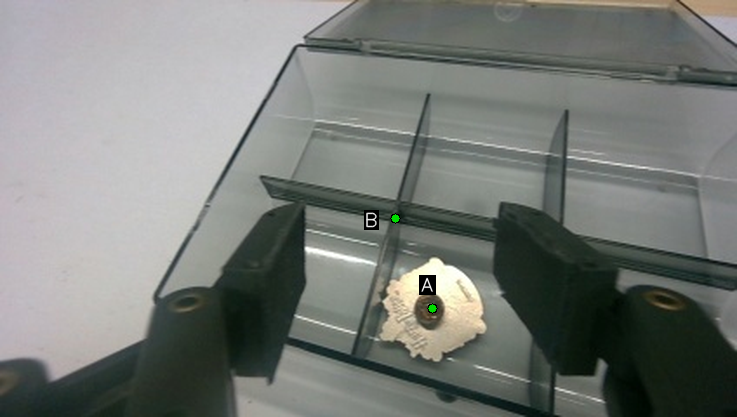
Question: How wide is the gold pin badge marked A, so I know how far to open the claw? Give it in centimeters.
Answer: Maybe 3.9 cm.

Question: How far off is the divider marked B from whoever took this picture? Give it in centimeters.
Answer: That's 15.1 cm.

